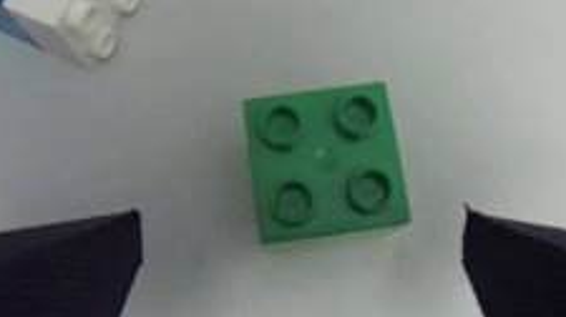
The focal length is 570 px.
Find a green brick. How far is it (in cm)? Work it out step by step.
Pixel: (323, 144)
Endpoints: (250, 172), (399, 151)
Size in the image = sqrt((399 - 250)^2 + (172 - 151)^2) = 150 px
True size: about 3.1 cm
Distance = focal length * true size / size in the image = 570 * 3.1 / 150 = 11.8 cm
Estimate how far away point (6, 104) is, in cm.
16.0
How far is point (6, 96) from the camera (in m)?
0.161
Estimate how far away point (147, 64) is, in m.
0.166
